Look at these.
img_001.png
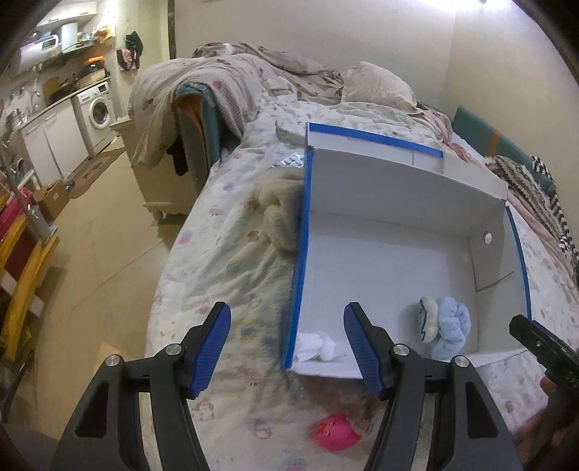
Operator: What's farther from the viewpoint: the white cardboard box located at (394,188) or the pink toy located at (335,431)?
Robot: The white cardboard box
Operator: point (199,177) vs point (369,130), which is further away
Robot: Point (369,130)
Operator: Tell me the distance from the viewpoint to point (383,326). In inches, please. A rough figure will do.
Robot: 10 in
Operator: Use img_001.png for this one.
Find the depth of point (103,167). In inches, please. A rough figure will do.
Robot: 58 in
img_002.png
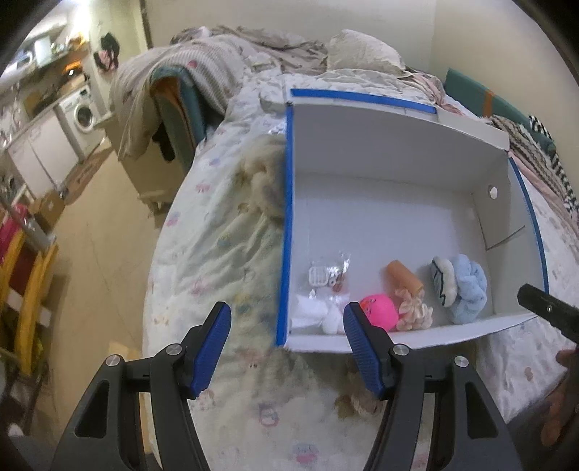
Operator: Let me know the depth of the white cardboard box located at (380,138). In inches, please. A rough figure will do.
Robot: 9 in
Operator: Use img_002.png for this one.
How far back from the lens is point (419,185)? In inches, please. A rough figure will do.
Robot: 12 in
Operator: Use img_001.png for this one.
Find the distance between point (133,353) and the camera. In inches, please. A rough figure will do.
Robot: 25 in
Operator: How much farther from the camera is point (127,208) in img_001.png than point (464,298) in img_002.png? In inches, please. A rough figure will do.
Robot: 36 in
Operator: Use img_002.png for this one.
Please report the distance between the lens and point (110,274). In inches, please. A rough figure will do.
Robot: 32 in
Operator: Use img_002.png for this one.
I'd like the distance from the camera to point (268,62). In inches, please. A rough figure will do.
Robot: 31 in
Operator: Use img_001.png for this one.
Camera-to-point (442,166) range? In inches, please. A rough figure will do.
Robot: 16 in
